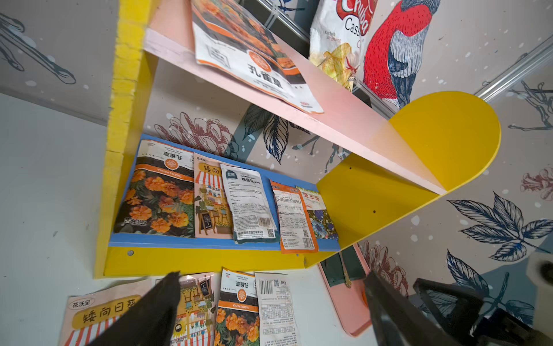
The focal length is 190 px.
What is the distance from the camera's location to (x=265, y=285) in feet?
1.598

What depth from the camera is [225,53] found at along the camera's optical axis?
5.13 inches

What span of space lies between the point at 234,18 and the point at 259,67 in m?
0.085

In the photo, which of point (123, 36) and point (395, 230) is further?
point (395, 230)

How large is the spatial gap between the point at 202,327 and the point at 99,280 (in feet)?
0.641

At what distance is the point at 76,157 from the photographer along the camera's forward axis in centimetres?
41.1

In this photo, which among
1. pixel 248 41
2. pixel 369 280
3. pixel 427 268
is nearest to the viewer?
pixel 369 280

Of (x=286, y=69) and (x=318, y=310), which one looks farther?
(x=318, y=310)

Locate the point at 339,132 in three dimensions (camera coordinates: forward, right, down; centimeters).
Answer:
(18.9, 6.4, -3.3)

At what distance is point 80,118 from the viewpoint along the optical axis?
46.6 centimetres

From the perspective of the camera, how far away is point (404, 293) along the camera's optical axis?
0.712 m

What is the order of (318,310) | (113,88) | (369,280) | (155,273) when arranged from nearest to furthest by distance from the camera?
(369,280) → (113,88) → (155,273) → (318,310)

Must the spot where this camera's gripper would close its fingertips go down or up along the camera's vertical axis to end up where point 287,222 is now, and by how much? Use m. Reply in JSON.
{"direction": "down", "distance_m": 0.067}

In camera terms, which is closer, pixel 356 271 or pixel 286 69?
pixel 286 69

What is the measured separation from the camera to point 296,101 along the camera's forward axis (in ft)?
0.526

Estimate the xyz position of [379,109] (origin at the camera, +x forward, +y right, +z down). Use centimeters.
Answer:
(59.6, 32.6, -17.0)

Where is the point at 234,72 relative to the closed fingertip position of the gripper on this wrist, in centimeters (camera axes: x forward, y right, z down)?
(2.5, -2.4, -10.6)

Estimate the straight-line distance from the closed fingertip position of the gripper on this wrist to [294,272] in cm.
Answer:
52.5

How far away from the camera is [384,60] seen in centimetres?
55.2

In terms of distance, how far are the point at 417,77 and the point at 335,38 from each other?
0.403 meters

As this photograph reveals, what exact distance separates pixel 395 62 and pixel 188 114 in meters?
0.617

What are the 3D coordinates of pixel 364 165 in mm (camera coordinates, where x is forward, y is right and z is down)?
(510, 239, -8)

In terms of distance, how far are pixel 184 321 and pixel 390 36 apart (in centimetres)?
76.8

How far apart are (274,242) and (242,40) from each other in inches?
13.19

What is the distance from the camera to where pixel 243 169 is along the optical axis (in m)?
0.464

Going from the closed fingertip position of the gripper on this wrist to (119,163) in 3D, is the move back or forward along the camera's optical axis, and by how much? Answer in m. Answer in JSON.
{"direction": "forward", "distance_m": 0.062}

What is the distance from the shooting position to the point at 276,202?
464mm
